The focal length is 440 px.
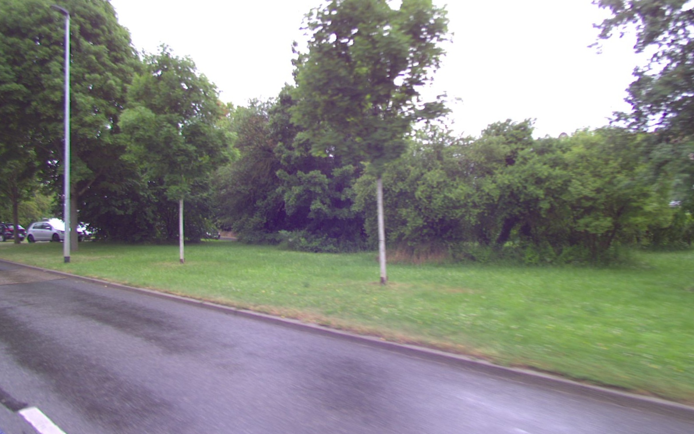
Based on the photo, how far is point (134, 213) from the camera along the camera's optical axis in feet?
82.4

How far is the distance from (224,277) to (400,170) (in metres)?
8.37

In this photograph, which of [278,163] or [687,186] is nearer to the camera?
[687,186]

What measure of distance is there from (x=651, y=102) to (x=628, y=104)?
1.42 meters

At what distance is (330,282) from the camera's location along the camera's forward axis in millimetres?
9755

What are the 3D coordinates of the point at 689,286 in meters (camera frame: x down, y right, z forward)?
(1.45, 7.40, 9.62)

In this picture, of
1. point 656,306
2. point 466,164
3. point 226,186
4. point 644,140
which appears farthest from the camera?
point 226,186

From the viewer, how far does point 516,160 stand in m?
16.3

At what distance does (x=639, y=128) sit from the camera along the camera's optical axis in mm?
10538

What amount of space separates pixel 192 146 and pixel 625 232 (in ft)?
50.5

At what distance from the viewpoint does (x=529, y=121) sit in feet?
57.1

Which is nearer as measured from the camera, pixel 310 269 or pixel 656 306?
pixel 656 306

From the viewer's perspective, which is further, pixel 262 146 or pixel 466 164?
pixel 262 146

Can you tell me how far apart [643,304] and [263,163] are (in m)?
25.8

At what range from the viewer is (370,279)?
1065 centimetres

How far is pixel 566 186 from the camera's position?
15.1 metres

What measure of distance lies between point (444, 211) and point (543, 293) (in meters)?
8.37

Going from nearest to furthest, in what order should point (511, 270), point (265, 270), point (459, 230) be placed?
point (265, 270)
point (511, 270)
point (459, 230)

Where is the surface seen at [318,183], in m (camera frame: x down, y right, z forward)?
(-1.59, -1.43, 21.46)

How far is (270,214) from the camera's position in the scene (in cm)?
3045

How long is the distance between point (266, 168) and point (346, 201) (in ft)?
21.7

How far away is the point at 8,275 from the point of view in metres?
13.2

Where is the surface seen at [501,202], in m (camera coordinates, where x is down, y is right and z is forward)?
(-0.49, 5.49, 15.68)
